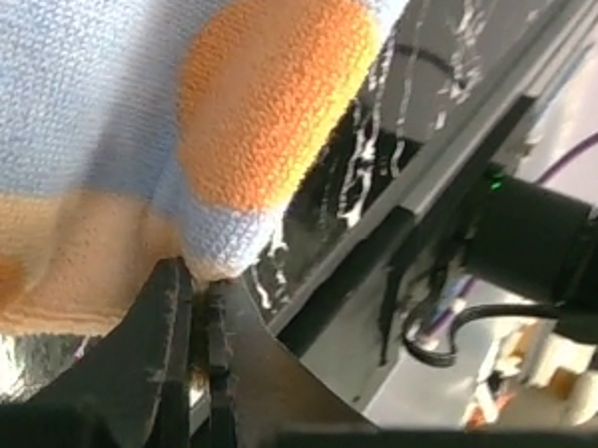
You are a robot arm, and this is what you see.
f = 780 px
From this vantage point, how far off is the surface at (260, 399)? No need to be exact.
About 0.08 meters
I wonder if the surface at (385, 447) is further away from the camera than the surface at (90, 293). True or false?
False
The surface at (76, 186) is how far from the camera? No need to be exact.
About 0.13 meters
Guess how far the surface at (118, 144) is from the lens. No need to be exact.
About 0.13 meters
